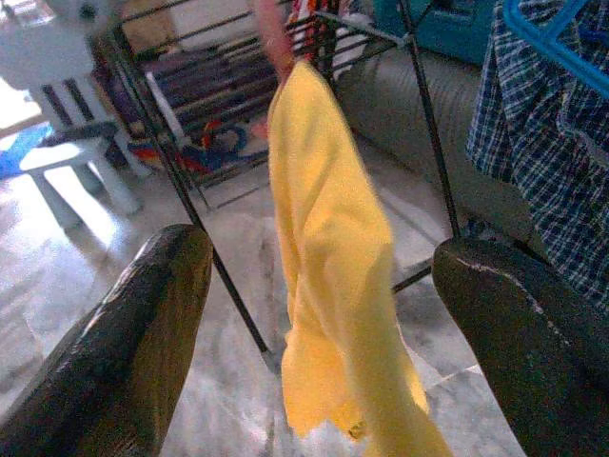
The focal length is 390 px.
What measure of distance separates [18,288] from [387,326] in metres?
1.47

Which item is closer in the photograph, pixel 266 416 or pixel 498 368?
pixel 498 368

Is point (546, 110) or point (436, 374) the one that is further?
point (436, 374)

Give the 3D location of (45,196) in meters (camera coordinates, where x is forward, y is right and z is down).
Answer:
(1.290, -0.895, -0.108)

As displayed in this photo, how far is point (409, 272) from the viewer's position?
981 mm

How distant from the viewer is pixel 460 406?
0.76 m

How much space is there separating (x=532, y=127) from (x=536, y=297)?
0.47m

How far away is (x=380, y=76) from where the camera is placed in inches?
39.93

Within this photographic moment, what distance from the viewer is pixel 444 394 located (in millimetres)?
782

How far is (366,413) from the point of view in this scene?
95 mm

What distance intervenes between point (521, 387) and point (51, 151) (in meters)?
1.52

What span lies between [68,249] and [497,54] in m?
1.38

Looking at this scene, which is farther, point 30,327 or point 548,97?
point 30,327

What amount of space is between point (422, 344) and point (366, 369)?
827 millimetres

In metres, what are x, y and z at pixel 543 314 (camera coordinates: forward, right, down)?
(0.064, 0.039, 0.014)

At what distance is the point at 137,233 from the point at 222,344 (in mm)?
581

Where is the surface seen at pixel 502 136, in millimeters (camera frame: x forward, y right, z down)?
(533, 268, -128)

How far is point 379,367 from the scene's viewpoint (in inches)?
3.84

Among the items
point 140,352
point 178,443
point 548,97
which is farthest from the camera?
point 178,443

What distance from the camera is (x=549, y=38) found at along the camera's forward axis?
0.27m

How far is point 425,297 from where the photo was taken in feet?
3.07

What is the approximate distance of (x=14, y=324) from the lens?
110.5 cm

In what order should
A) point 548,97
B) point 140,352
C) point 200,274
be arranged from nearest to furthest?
1. point 140,352
2. point 200,274
3. point 548,97
